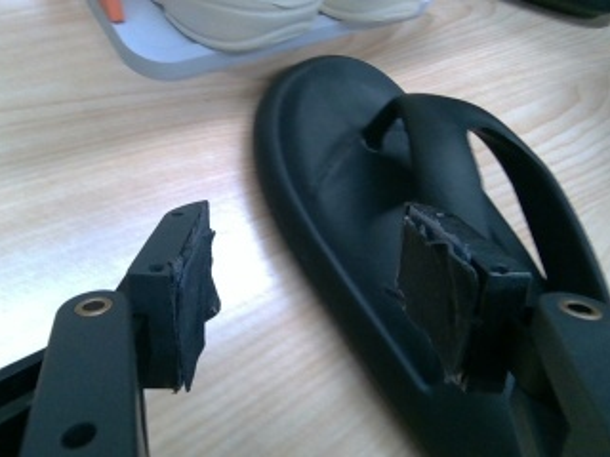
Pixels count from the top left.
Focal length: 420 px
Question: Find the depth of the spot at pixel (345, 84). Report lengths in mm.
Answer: 227 millimeters

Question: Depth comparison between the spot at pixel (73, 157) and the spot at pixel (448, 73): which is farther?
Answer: the spot at pixel (448, 73)

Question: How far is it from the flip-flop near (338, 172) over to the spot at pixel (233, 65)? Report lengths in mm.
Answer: 88 millimeters

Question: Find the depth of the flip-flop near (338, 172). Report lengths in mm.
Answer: 205 millimeters

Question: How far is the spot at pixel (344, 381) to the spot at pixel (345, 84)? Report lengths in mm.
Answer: 151 millimeters

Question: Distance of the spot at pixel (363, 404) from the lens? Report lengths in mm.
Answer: 178 millimeters

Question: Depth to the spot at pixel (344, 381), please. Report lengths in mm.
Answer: 179 millimeters

